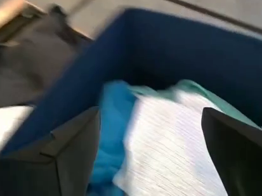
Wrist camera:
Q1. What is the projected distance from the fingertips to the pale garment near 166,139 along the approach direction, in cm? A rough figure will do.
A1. ~11 cm.

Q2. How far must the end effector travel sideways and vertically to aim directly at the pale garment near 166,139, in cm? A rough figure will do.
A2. 3 cm to the right, 10 cm down.

